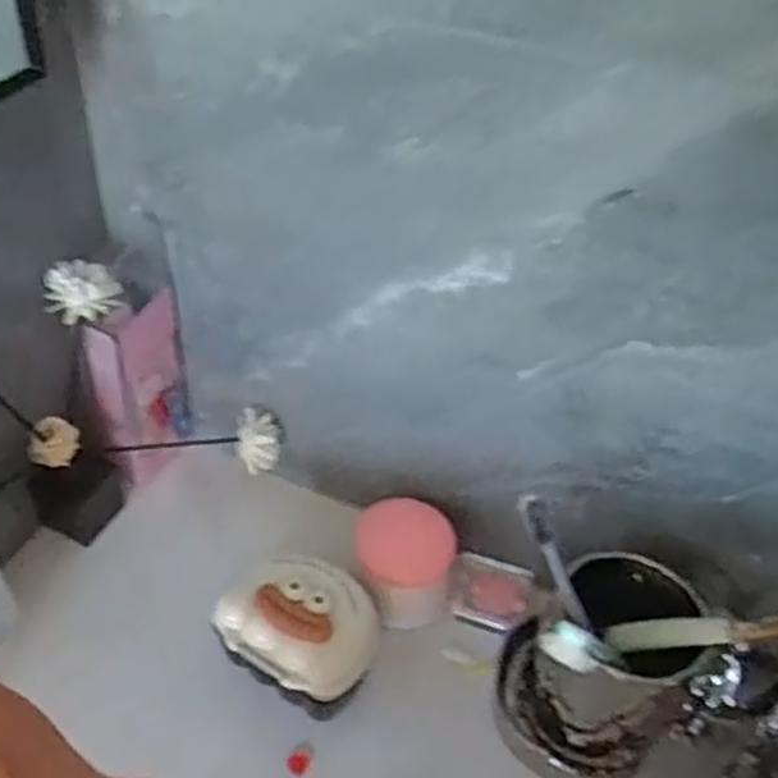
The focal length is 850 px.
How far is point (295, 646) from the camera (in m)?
0.450
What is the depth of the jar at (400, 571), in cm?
51.2
